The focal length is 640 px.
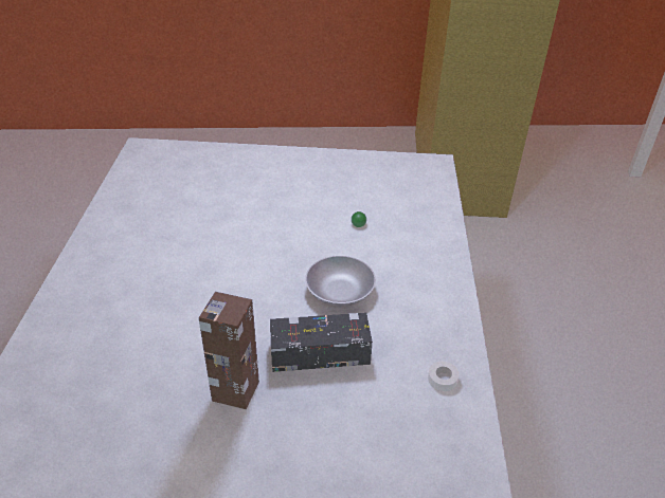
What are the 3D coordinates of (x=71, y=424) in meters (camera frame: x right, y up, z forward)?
(-0.456, -0.308, 1.154)

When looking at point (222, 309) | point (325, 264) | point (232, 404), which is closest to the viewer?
point (222, 309)

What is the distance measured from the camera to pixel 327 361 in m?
1.25

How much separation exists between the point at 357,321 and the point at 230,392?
276 millimetres

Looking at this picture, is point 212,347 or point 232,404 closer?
point 212,347

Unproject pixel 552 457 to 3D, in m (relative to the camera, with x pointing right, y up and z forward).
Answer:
(0.710, -0.675, 2.050)

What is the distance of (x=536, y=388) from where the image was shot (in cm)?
226.0

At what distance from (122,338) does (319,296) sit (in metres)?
0.41

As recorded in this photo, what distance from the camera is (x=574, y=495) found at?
194.9cm

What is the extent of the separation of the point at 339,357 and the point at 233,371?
22.1 cm

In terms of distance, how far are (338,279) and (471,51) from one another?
1471 mm

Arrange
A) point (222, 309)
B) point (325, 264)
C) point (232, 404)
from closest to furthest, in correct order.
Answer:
point (222, 309) → point (232, 404) → point (325, 264)

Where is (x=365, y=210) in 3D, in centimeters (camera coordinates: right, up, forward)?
(8.6, 9.8, 165.6)

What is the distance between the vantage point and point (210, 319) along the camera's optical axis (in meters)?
1.05

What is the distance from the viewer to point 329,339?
1224mm

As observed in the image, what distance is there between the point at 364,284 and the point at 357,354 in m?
0.22

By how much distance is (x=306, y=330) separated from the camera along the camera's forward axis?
1.24 meters

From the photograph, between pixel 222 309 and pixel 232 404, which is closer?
pixel 222 309

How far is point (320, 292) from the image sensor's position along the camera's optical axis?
4.633ft

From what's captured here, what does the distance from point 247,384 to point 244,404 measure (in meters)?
0.04

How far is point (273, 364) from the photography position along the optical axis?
4.047ft

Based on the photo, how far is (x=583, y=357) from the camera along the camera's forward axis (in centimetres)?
237.3
